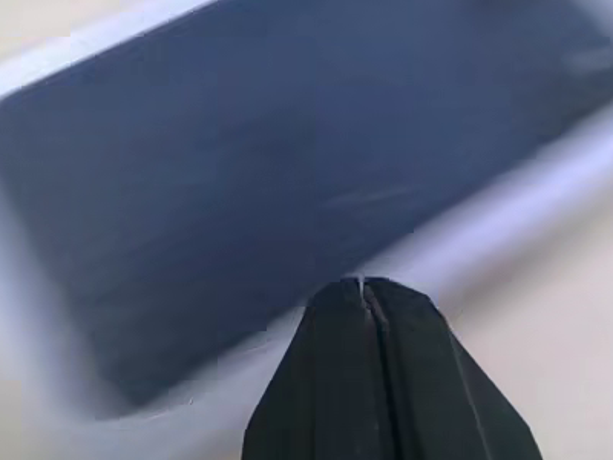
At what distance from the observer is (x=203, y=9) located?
0.14m

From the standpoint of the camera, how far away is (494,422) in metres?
0.07

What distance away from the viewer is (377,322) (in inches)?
3.10

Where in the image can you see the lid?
(285,151)

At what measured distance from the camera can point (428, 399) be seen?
0.212 ft

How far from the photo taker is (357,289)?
88mm

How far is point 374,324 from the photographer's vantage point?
7.9 centimetres

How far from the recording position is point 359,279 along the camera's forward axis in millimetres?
93
